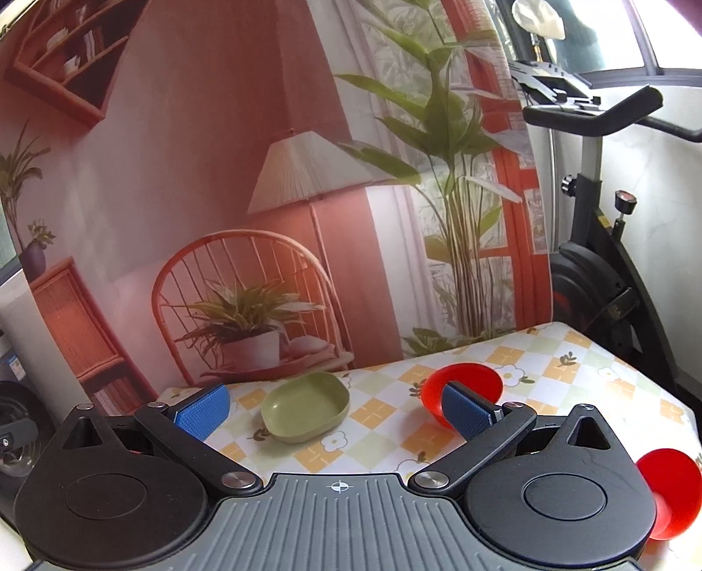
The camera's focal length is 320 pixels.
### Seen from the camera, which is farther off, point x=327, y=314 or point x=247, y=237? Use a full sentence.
Between point x=247, y=237 and point x=327, y=314, the one that lies farther from the camera is point x=327, y=314.

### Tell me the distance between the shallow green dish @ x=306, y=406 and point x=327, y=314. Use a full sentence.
Going straight from the shallow green dish @ x=306, y=406 to point x=327, y=314 covers 22.3 centimetres.

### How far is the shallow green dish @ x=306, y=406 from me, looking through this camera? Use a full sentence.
The camera is separated from the shallow green dish @ x=306, y=406 by 56.0 centimetres.

